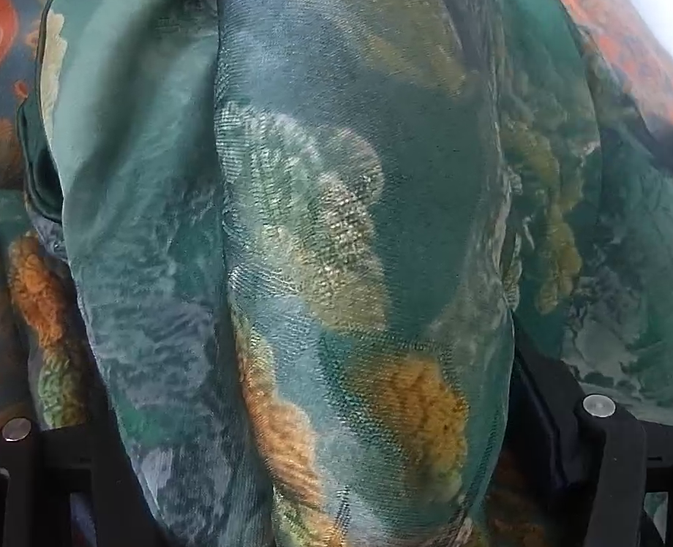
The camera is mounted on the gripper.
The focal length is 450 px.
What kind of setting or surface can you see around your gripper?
The view is almost filled with loose, folded fabric, so the surface underneath can't be seen.
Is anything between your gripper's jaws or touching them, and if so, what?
Green patterned fabric is bunched up between and against the black jaws, though I can't tell if it's firmly gripped.
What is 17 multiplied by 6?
17 multiplied by 6 is 102.
Determine the distance from the green patterned garment at (352, 194) to the spot at (69, 414). In inches, please.
about 3.2 inches
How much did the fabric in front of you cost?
I can't tell from a photo.
